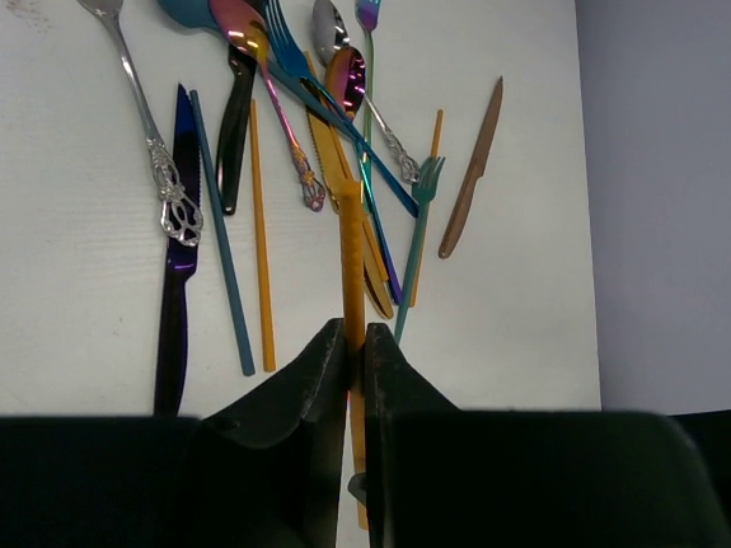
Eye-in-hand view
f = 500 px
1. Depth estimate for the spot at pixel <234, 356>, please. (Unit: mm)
Estimated at 331 millimetres.
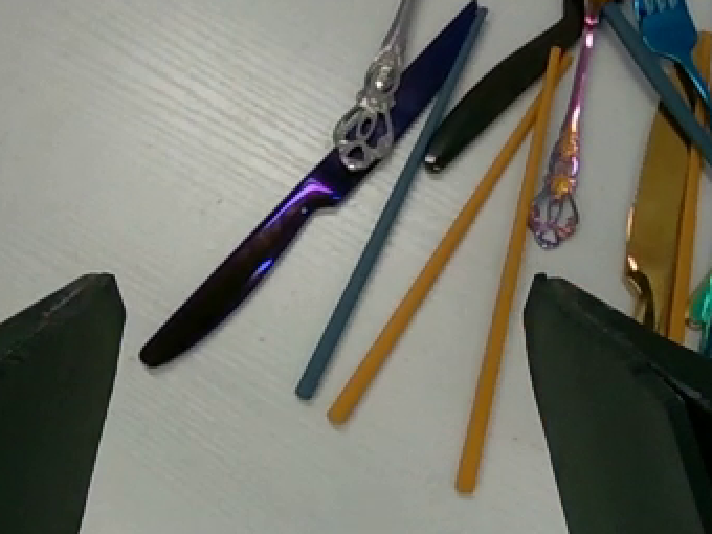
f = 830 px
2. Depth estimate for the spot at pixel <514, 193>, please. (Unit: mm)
Estimated at 348 millimetres.
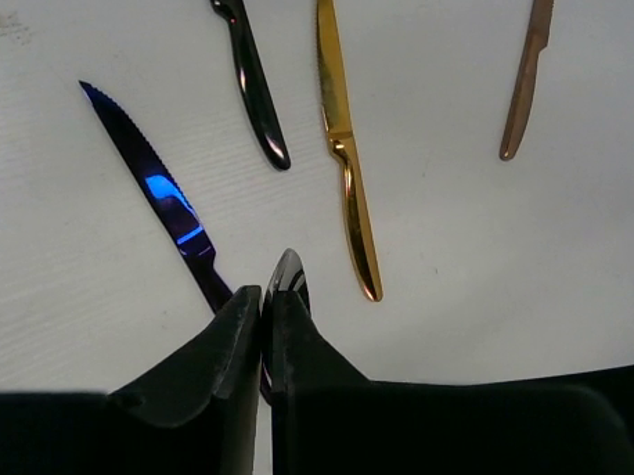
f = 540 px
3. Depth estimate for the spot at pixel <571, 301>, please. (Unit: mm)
Estimated at 453 millimetres.
